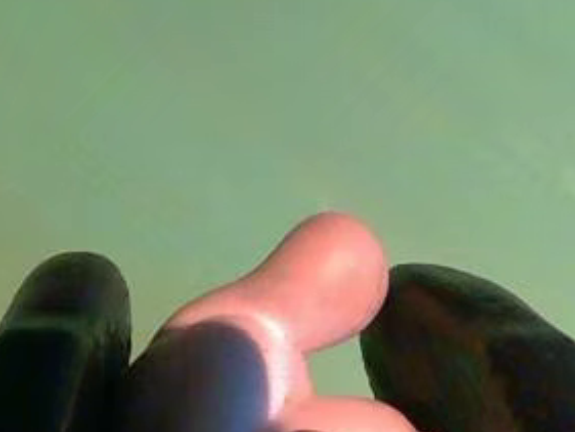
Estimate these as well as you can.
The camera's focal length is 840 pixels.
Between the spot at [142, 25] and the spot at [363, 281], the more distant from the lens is the spot at [142, 25].
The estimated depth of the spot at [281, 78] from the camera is 20 cm.
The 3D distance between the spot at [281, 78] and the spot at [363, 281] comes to 11 cm.
